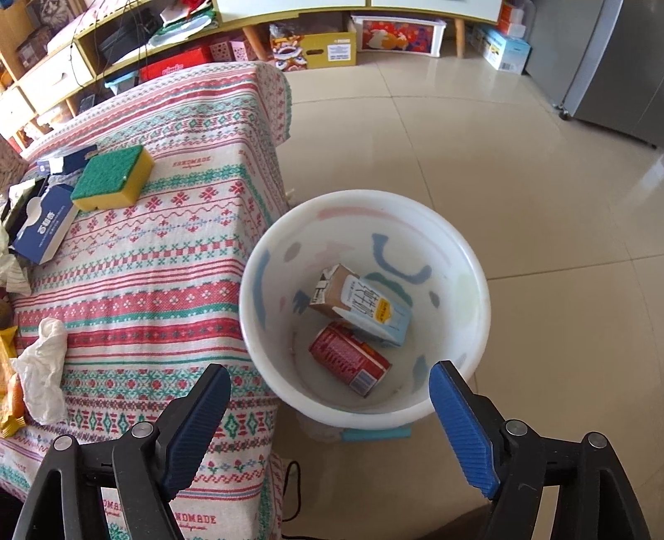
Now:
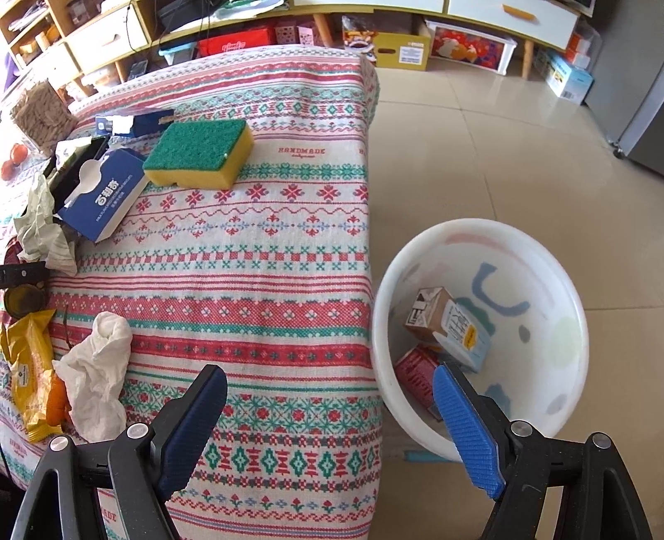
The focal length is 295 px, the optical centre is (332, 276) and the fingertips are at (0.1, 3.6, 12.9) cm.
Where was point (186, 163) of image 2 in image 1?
[98, 190]
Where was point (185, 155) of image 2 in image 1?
[98, 183]
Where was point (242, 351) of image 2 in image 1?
[139, 334]
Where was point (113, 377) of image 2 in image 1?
[54, 368]
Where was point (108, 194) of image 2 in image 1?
[47, 224]
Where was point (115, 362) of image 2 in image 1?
[55, 355]
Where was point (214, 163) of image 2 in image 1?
[116, 185]
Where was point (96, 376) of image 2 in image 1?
[44, 370]
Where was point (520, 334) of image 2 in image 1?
[431, 299]
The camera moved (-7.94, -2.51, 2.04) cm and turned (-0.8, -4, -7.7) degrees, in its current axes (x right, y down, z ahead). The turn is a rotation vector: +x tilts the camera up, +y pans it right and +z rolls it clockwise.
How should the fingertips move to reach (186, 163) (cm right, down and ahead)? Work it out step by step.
Match in image 1: (98, 190)
Lens distortion: too large to triangulate
Depth: about 19.9 cm
Right of the camera: about -11.4 cm
Down from the camera: about -8.9 cm
Offset = (right, down, depth) - fingertips = (-11.4, -8.9, 19.9) - (0.1, 3.6, 12.9) = (-11.5, -12.5, 7.0) cm
Between the fingers? no
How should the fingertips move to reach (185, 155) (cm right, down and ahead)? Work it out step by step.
Match in image 1: (98, 183)
Lens distortion: too large to triangulate
Depth: about 20.3 cm
Right of the camera: about -11.9 cm
Down from the camera: about -9.8 cm
Offset = (right, down, depth) - fingertips = (-11.9, -9.8, 20.3) - (0.1, 3.6, 12.9) = (-12.0, -13.4, 7.4) cm
Between the fingers? no
